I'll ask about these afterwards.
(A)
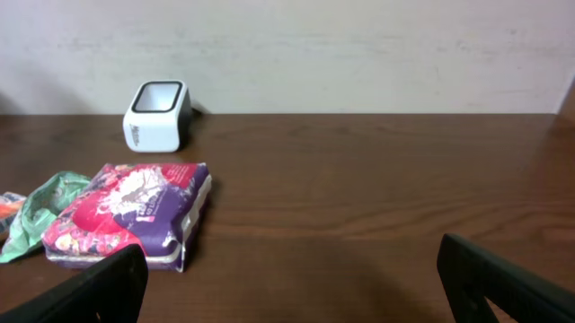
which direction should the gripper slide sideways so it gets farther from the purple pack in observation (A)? right
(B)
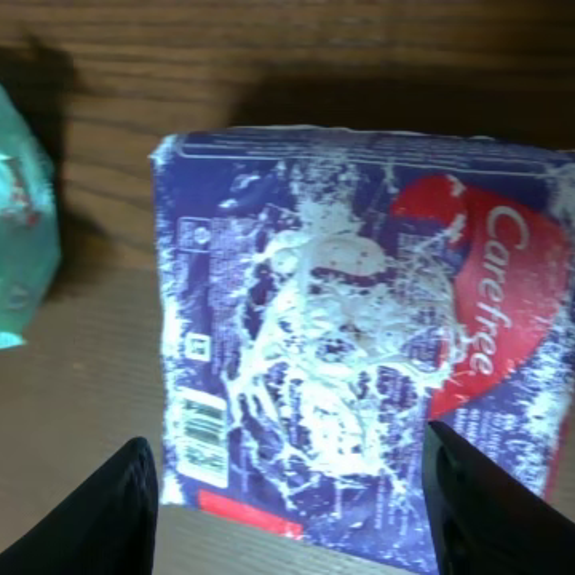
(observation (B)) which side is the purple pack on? right
